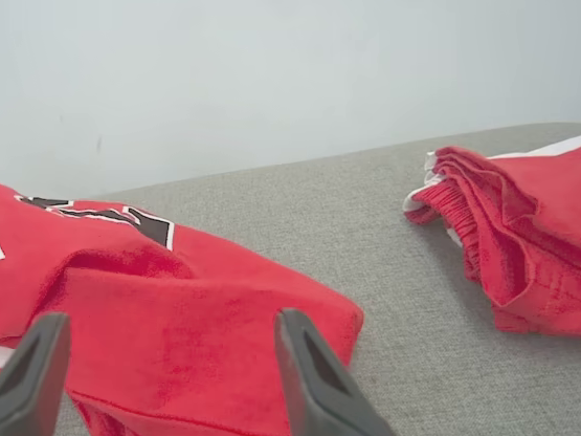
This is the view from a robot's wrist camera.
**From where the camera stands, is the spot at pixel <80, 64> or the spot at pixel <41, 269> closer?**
the spot at pixel <41, 269>

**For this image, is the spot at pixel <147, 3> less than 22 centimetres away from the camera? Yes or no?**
no

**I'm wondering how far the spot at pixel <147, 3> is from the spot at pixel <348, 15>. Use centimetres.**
about 19.8 centimetres

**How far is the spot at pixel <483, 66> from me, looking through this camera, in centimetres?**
about 61.0 centimetres

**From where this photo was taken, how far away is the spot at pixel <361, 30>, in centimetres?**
about 57.5 centimetres

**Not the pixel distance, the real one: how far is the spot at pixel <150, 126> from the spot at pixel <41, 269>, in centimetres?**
about 39.7 centimetres

